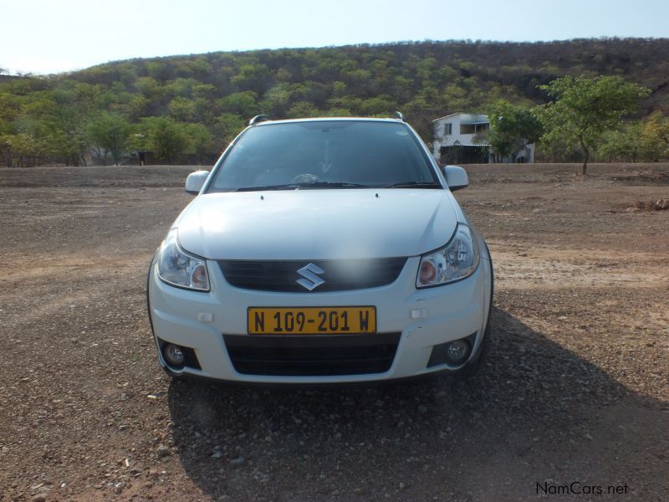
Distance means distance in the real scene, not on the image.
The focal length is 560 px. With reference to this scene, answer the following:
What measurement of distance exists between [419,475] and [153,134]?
33.4 meters

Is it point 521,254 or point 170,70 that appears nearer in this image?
point 521,254

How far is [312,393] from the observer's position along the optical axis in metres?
2.90

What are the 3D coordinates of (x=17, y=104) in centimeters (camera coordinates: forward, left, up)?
(4616, 2616, 1213)

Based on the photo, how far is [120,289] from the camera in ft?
16.8

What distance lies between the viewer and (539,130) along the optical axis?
140ft

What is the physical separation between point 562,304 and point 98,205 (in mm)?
11006

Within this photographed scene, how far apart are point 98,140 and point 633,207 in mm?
29085

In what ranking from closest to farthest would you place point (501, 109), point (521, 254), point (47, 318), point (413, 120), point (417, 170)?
point (417, 170), point (47, 318), point (521, 254), point (501, 109), point (413, 120)

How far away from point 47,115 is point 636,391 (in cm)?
4260

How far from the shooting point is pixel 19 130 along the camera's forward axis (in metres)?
31.5

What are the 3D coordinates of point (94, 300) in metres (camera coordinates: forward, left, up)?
(4.73, 2.03, -0.42)

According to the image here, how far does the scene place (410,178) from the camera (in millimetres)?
3500

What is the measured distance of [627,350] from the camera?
135 inches

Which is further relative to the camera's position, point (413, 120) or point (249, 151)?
point (413, 120)

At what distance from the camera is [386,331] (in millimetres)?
2312

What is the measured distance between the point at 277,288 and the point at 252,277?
0.12 metres

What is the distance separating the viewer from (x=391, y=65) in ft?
240

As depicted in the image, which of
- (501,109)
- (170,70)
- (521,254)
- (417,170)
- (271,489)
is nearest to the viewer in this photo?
(271,489)

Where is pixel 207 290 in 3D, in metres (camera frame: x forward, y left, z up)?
(2.43, 0.55, -0.17)

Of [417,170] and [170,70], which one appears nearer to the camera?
[417,170]

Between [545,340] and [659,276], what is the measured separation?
8.45ft

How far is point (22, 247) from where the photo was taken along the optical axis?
7.59 metres
